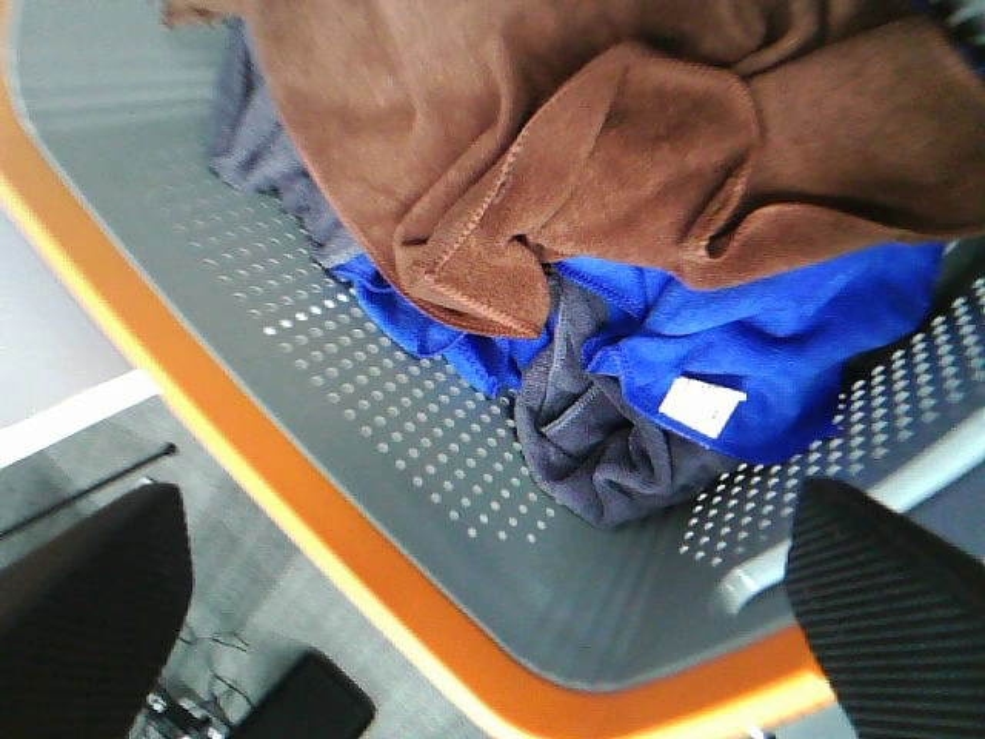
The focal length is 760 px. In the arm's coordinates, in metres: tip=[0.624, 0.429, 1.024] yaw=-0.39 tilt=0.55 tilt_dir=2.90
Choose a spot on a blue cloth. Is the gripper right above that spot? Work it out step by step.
Blue cloth: pixel (770, 341)
Going straight down, the gripper lands at: (760, 232)
Gap right in the image ≈ 0.008 m
Gap up in the image ≈ -0.049 m
Image right, in the arm's axes = (cos(yaw), sin(yaw)) = (cos(-0.39), sin(-0.39)) = (0.925, -0.380)
Image up, in the arm's axes = (-sin(yaw), cos(yaw)) = (0.380, 0.925)
Move = gap right * image right + gap up * image up = 0.008 * (0.925, -0.380) + (-0.049) * (0.380, 0.925) = (-0.011, -0.048) m
Target = tip + move = (0.624, 0.429) + (-0.011, -0.048) = (0.613, 0.381) m
Length of the move = sqrt((-0.011)^2 + (-0.048)^2) = 0.049 m
Lined up (within 0.02 m)? 0.049 >= 0.02, so no
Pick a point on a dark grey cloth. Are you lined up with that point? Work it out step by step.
Dark grey cloth: pixel (593, 447)
Going straight down, the gripper lands at: (760, 232)
Gap right in the image ≈ -0.061 m
Gap up in the image ≈ -0.122 m
Image right, in the arm's axes = (cos(yaw), sin(yaw)) = (cos(-0.39), sin(-0.39)) = (0.925, -0.380)
Image up, in the arm's axes = (-sin(yaw), cos(yaw)) = (0.380, 0.925)
Move = gap right * image right + gap up * image up = -0.061 * (0.925, -0.380) + (-0.122) * (0.380, 0.925) = (-0.103, -0.090) m
Target = tip + move = (0.624, 0.429) + (-0.103, -0.090) = (0.521, 0.339) m
Length of the move = sqrt((-0.103)^2 + (-0.090)^2) = 0.137 m
Lined up (within 0.02 m)? 0.137 >= 0.02, so no
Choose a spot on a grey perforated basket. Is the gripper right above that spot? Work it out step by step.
Grey perforated basket: pixel (387, 447)
Going straight down, the gripper lands at: (760, 232)
Gap right in the image ≈ -0.125 m
Gap up in the image ≈ -0.102 m
Image right, in the arm's axes = (cos(yaw), sin(yaw)) = (cos(-0.39), sin(-0.39)) = (0.925, -0.380)
Image up, in the arm's axes = (-sin(yaw), cos(yaw)) = (0.380, 0.925)
Move = gap right * image right + gap up * image up = -0.125 * (0.925, -0.380) + (-0.102) * (0.380, 0.925) = (-0.154, -0.047) m
Target = tip + move = (0.624, 0.429) + (-0.154, -0.047) = (0.470, 0.382) m
Length of the move = sqrt((-0.154)^2 + (-0.047)^2) = 0.161 m
Lined up (within 0.02 m)? 0.161 >= 0.02, so no
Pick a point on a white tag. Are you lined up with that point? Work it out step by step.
White tag: pixel (701, 407)
Going straight down, the gripper lands at: (760, 232)
Gap right in the image ≈ -0.013 m
Gap up in the image ≈ -0.082 m
Image right, in the arm's axes = (cos(yaw), sin(yaw)) = (cos(-0.39), sin(-0.39)) = (0.925, -0.380)
Image up, in the arm's axes = (-sin(yaw), cos(yaw)) = (0.380, 0.925)
Move = gap right * image right + gap up * image up = -0.013 * (0.925, -0.380) + (-0.082) * (0.380, 0.925) = (-0.043, -0.071) m
Target = tip + move = (0.624, 0.429) + (-0.043, -0.071) = (0.581, 0.358) m
Length of the move = sqrt((-0.043)^2 + (-0.071)^2) = 0.083 m
Lined up (within 0.02 m)? 0.083 >= 0.02, so no
